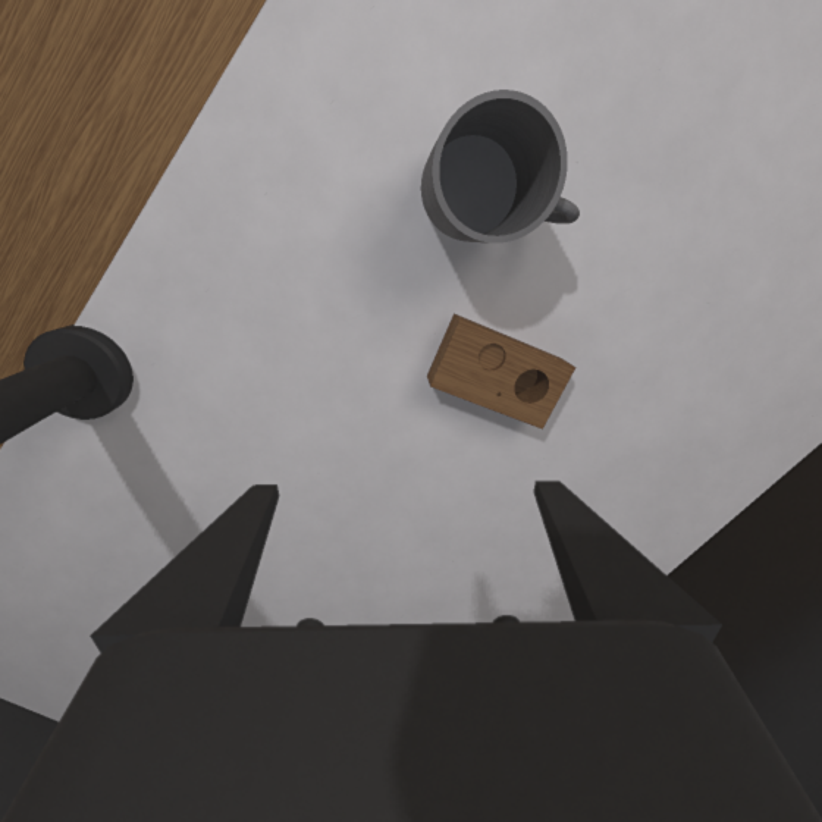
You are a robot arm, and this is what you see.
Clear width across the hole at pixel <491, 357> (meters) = 0.027
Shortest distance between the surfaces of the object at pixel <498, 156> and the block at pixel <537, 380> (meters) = 0.067
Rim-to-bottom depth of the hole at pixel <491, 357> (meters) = 0.007
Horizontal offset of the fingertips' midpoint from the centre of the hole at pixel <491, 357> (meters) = 0.104
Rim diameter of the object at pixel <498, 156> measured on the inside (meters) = 0.084
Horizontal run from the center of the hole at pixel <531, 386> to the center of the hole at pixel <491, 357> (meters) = 0.051
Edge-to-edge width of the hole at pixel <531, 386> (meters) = 0.035
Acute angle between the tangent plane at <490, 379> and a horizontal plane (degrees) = 0
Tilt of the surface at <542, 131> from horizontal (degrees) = 90
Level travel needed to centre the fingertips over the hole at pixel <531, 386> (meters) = 0.154
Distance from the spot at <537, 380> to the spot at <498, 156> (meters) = 0.215
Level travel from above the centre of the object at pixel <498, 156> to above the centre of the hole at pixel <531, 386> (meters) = 0.189
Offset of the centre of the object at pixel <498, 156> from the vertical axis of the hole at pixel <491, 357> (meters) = 0.150
